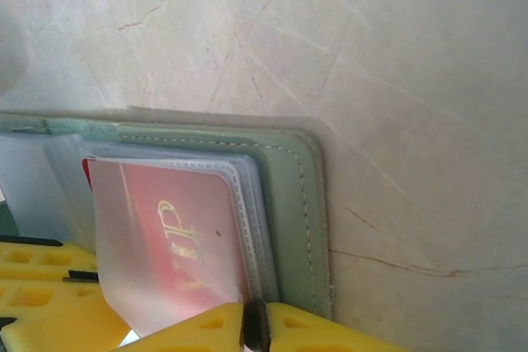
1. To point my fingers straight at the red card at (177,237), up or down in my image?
up
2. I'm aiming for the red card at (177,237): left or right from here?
left
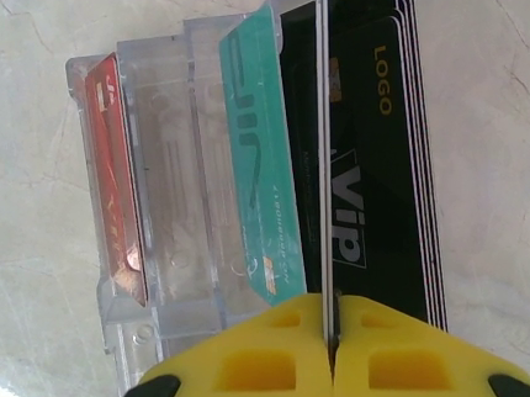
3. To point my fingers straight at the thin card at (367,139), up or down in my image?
up
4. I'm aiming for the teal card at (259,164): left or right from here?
left
